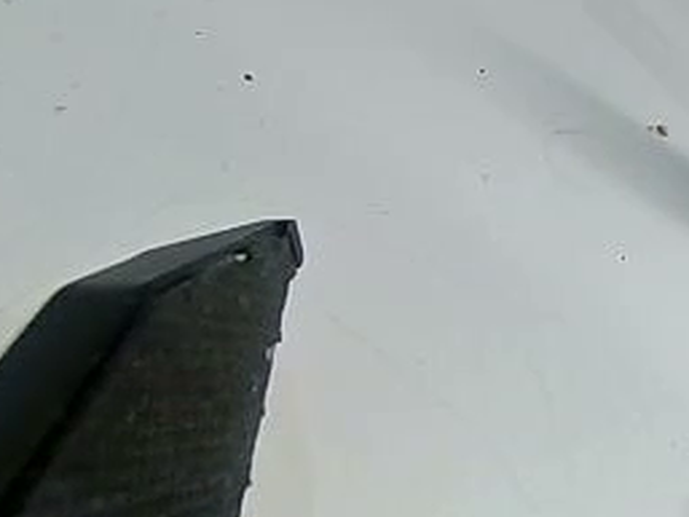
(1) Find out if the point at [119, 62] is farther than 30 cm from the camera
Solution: No
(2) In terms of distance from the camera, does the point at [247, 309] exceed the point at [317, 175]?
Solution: No
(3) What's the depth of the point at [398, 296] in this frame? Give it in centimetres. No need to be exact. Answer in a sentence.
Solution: From where the picture was taken, the point at [398, 296] is about 16 cm away.
